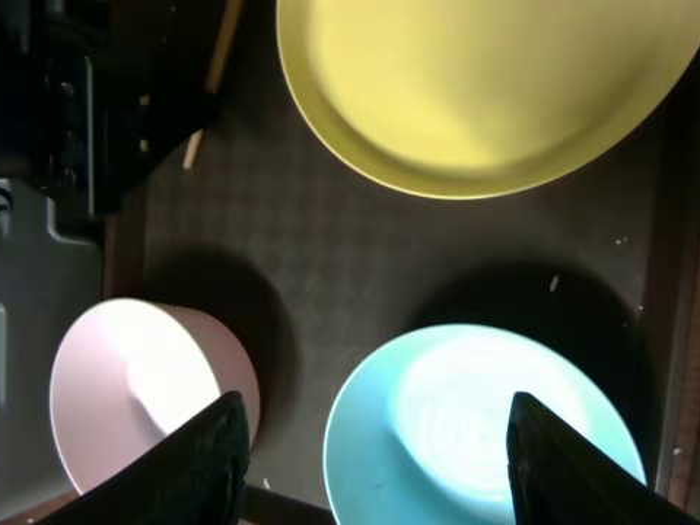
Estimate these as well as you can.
I need to move sideways to line up with the light blue bowl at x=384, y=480, and the move is 0.005 metres to the right.
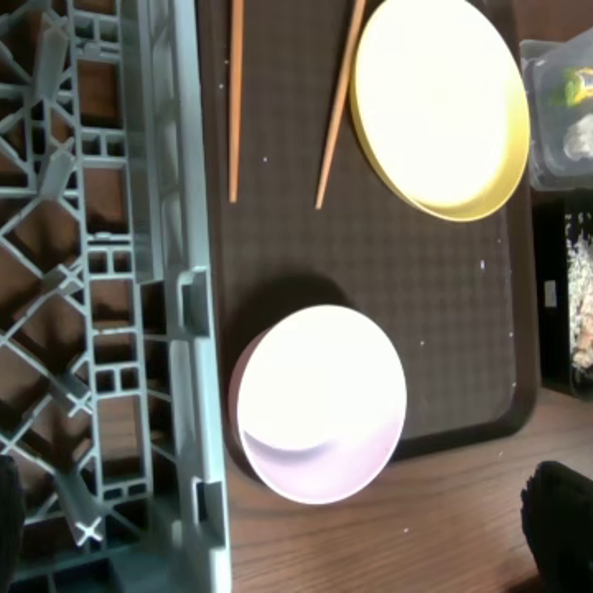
I need to move sideways to line up with the yellow plate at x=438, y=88, and the move is 0.131 metres to the right.
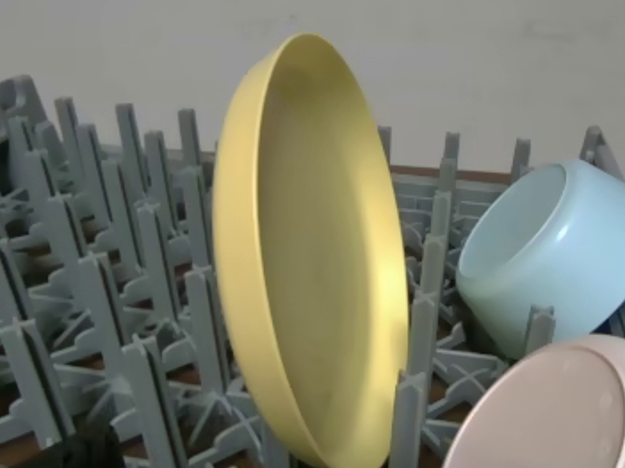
I need to move sideways to line up with the yellow plate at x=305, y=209, and the move is 0.040 metres to the left.
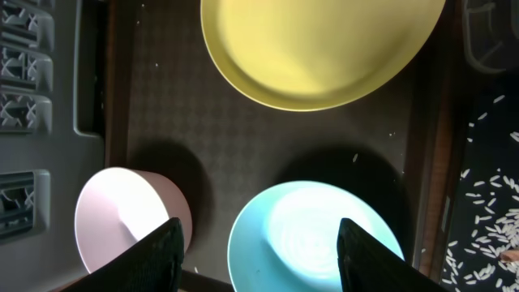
I need to move sideways to line up with the yellow plate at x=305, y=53, and the move is 0.038 metres to the right.
